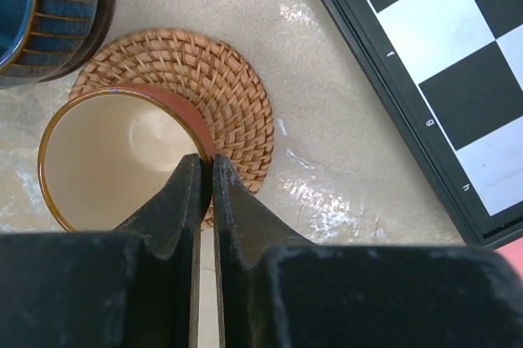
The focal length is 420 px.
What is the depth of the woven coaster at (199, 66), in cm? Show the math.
Real size ≈ 9.3 cm
Edge pixels: (103, 48), (272, 135)
Size in the image = √((272 − 103)² + (135 − 48)²) = 190 px
Distance from the camera = focal length × real size / size in the image = 420 × 9.3 / 190 = 20.6 cm
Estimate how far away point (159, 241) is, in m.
0.07
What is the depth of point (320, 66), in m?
0.20
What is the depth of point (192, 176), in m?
0.12
